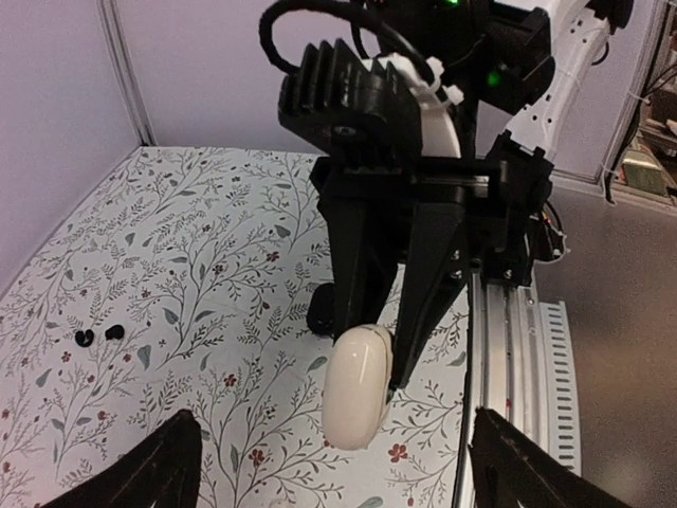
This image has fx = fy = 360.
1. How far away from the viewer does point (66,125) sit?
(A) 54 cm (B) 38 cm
A
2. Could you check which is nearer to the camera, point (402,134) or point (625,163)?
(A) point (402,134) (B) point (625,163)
A
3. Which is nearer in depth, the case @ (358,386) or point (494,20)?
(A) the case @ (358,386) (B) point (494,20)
A
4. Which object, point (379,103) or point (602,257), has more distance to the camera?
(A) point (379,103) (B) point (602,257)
B
